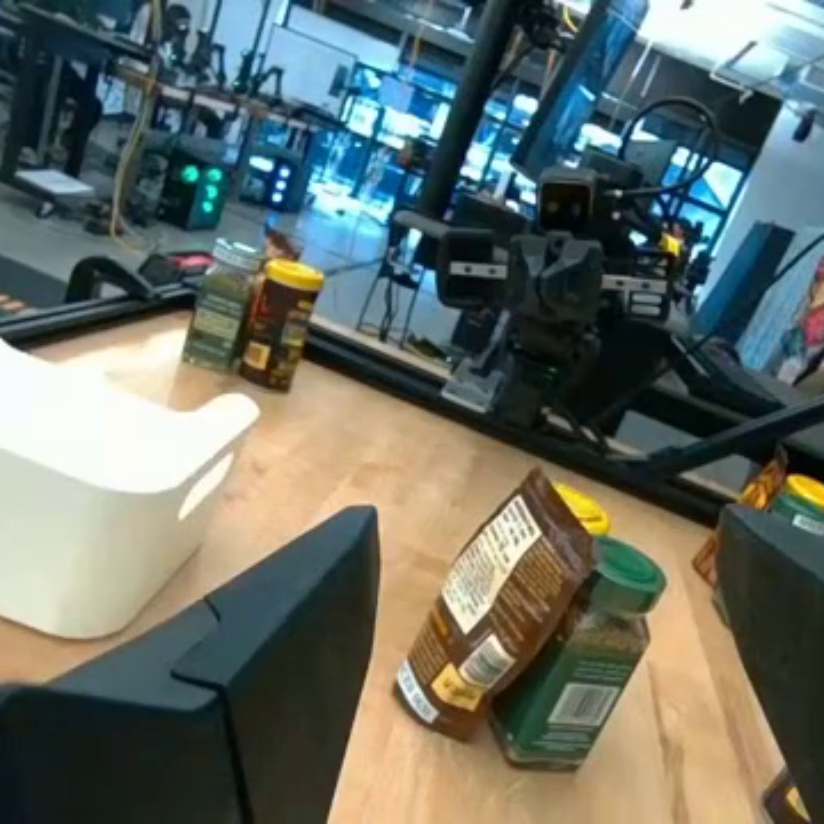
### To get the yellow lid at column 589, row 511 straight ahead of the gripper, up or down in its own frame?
To aim directly at the yellow lid at column 589, row 511, the end effector must shift, in its own frame, down.

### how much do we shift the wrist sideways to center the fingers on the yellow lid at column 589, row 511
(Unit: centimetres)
It comes to 4.4 centimetres right.

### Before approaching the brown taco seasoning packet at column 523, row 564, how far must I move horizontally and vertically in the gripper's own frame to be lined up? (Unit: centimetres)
Move the gripper 1.0 centimetres right and 11.8 centimetres down.

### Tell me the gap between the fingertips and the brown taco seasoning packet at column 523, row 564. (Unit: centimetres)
It's 22.6 centimetres.

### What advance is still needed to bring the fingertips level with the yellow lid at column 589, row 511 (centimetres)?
Looks like 22.5 centimetres.

